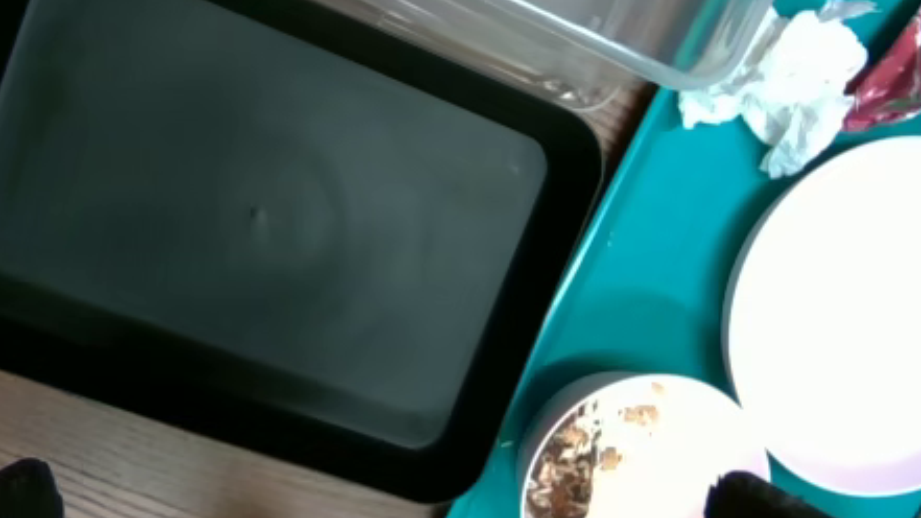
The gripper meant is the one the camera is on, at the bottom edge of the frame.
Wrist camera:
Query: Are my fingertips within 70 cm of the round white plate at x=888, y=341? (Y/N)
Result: Y
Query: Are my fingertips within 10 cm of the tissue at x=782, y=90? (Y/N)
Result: N
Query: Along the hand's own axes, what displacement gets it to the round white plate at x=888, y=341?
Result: right 27.0 cm, down 12.6 cm and forward 23.5 cm
